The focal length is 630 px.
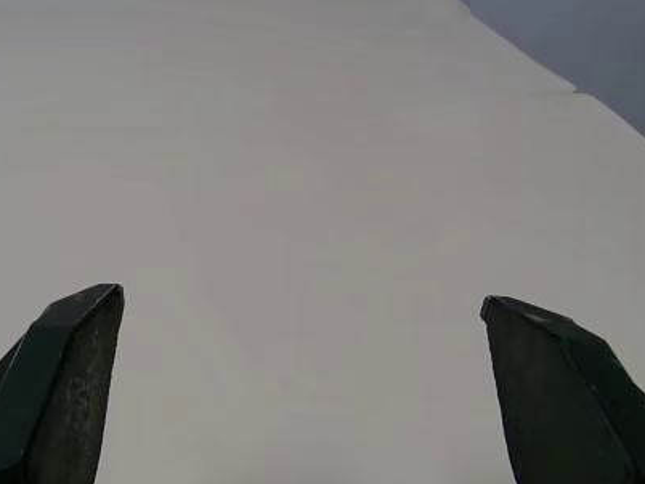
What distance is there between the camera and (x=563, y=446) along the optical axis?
9.3cm

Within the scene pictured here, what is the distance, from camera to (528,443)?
0.103 metres

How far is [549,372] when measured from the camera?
10.0 centimetres

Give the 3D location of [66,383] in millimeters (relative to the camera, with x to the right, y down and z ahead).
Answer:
(-35, 19, 82)

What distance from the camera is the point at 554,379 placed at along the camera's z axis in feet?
0.323

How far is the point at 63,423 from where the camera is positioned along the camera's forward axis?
3.15 inches

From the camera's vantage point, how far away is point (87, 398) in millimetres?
91

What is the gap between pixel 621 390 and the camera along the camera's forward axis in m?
0.090

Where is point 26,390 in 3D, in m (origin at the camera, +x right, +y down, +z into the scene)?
(-0.038, 0.019, 0.076)

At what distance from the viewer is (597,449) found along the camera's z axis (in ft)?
0.279

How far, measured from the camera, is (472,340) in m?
0.243

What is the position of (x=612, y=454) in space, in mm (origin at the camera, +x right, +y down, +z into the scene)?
(36, 27, 82)
